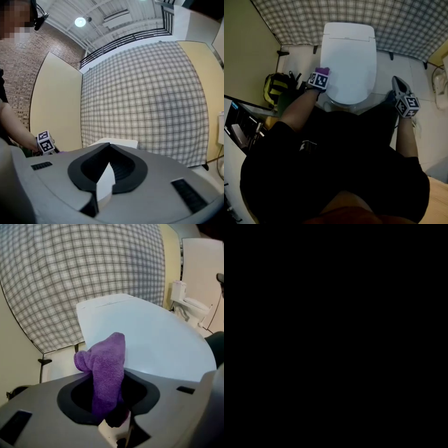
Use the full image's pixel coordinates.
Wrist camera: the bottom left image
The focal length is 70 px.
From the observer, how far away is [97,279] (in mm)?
489

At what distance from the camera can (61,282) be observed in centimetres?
38.4

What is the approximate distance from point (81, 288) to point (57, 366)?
822mm

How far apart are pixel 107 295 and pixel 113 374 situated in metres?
0.683

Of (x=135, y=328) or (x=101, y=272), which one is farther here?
(x=101, y=272)

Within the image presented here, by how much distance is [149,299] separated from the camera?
86.4 centimetres

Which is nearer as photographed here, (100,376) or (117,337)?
(100,376)

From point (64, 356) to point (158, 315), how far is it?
933mm

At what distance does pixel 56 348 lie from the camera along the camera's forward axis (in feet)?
2.292

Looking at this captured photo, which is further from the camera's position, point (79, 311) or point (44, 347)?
point (44, 347)

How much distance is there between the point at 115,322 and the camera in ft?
0.785

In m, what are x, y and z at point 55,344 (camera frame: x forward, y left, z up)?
(0.663, 0.641, -0.102)

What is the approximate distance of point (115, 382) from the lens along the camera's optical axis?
73 mm

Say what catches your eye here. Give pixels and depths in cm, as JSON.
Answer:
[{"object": "purple cloth", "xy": [105, 371], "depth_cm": 7.6}]

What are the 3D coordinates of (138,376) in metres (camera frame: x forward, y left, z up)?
(0.072, -0.030, -0.046)

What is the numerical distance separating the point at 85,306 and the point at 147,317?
1.071ft

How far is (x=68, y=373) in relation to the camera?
57.9 centimetres

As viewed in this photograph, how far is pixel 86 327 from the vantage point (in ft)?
0.746
